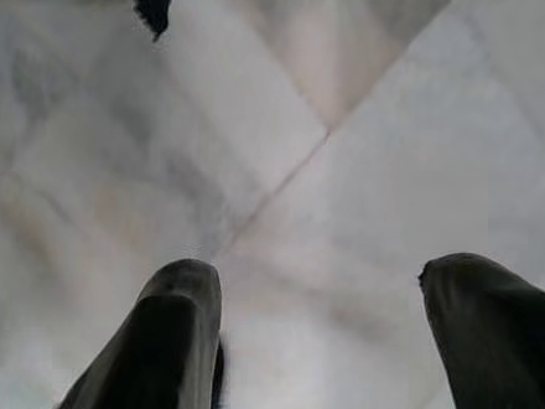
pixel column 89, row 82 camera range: 64.6 centimeters
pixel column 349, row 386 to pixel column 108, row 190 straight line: 40.5 centimeters
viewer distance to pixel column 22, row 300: 63.6 centimeters
